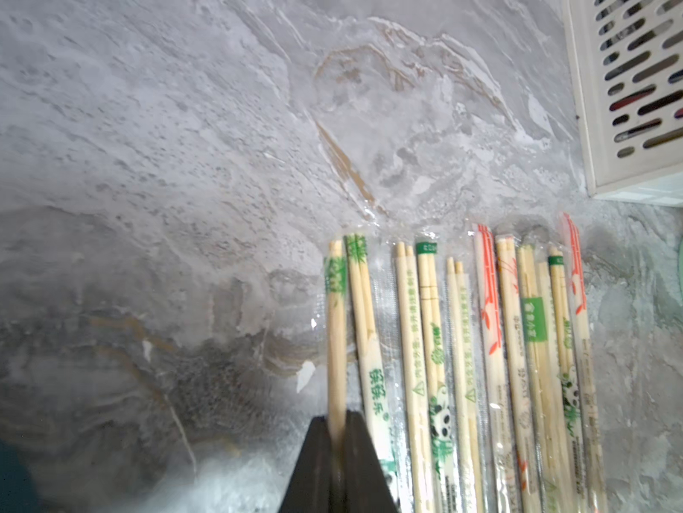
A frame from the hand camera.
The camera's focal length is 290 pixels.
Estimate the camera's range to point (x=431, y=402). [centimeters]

14.6 cm

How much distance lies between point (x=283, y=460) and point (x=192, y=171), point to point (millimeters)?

114 mm

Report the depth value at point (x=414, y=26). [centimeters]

17.5 cm

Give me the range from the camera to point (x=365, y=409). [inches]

5.1 in

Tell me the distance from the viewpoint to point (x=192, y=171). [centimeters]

11.3 cm

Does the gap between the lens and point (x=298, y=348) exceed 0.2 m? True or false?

false

